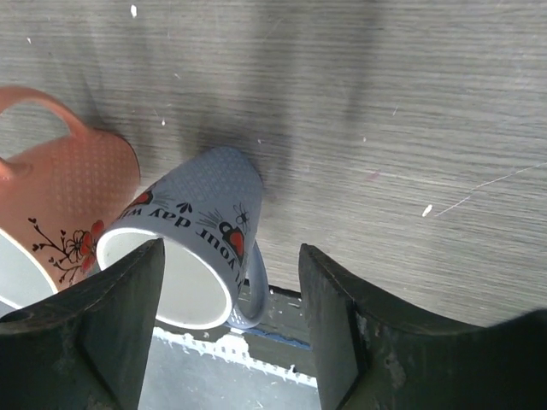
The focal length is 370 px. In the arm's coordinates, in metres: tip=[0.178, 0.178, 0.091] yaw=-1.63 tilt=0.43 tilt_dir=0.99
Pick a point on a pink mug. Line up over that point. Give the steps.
Pink mug: pixel (16, 224)
Where the gripper would land: (283, 153)
Gap right in the picture ≈ -0.097 m
Gap up in the picture ≈ -0.005 m
Picture right, in the arm's axes = (cos(yaw), sin(yaw)) = (cos(-1.63), sin(-1.63)) = (-0.059, -0.998)
Picture up, in the arm's axes = (-sin(yaw), cos(yaw)) = (0.998, -0.059)
Move = gap right × picture right + gap up × picture up = -0.097 × (-0.059, -0.998) + (-0.005) × (0.998, -0.059) = (0.001, 0.097) m
Target = tip + move = (0.178, 0.178) + (0.001, 0.097) = (0.179, 0.275) m
Length of the move = √(0.001² + 0.097²) = 0.097 m
Lined up before moving (within 0.02 m)? 0.097 ≥ 0.02, so no
